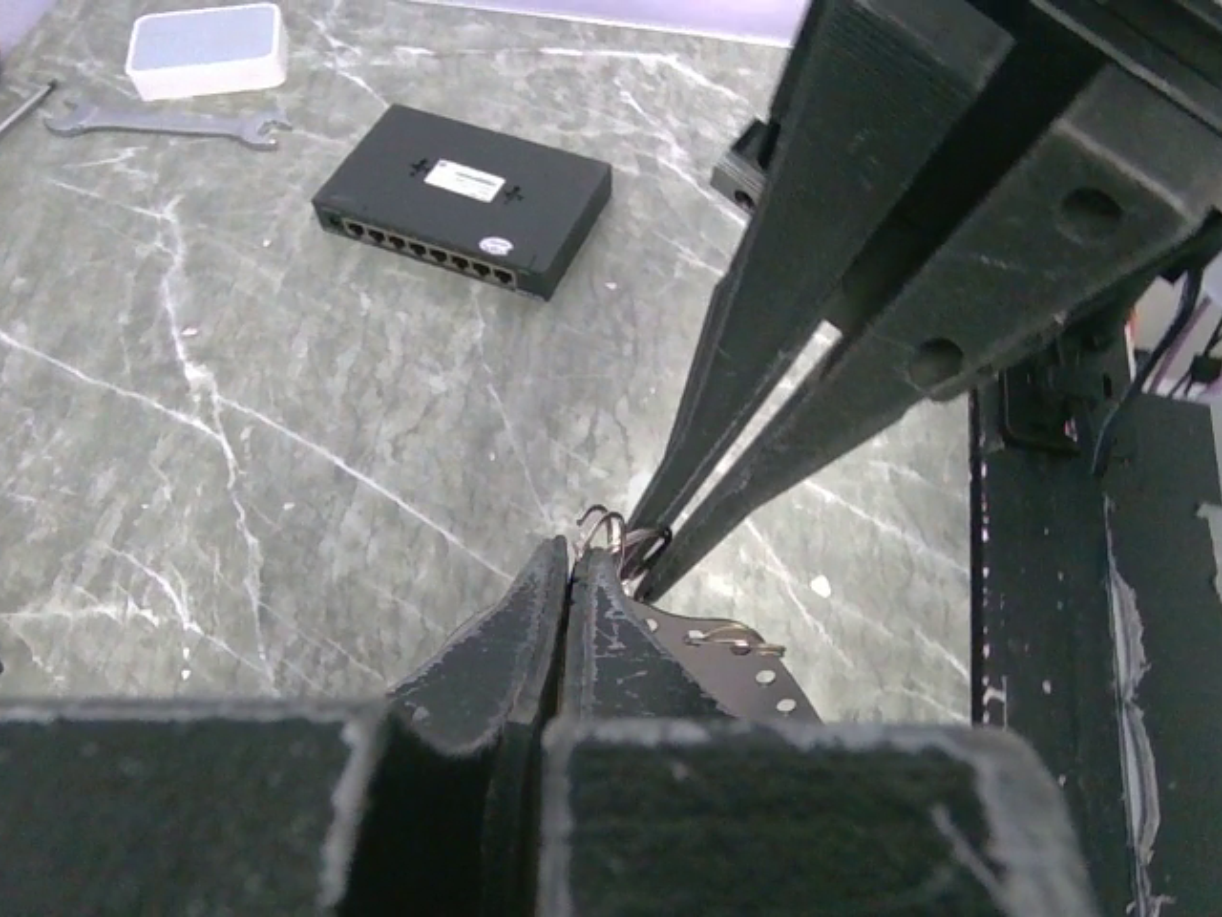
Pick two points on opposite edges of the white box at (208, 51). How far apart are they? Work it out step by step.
True span: about 11.0 cm
Endpoints: (127, 60), (287, 43)
Span in the image = sqrt((287 - 127)^2 + (60 - 43)^2) = 161 px
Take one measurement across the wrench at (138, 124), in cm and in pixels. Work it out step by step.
True span: about 16.2 cm
Endpoints: (44, 121), (269, 129)
Span in the image = sqrt((269 - 44)^2 + (129 - 121)^2) = 225 px
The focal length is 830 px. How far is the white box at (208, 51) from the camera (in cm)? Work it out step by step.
Depth = focal length * true span / span in the image = 830 * 11.0 / 161 = 56.7 cm
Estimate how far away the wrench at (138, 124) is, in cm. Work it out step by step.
Depth = focal length * true span / span in the image = 830 * 16.2 / 225 = 59.8 cm
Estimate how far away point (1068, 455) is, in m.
0.44
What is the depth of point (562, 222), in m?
0.49
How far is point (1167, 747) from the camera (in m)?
0.36
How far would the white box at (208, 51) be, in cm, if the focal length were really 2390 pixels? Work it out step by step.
Depth = focal length * true span / span in the image = 2390 * 11.0 / 161 = 163.3 cm
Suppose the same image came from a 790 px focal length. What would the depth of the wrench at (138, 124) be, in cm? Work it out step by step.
Depth = focal length * true span / span in the image = 790 * 16.2 / 225 = 56.9 cm
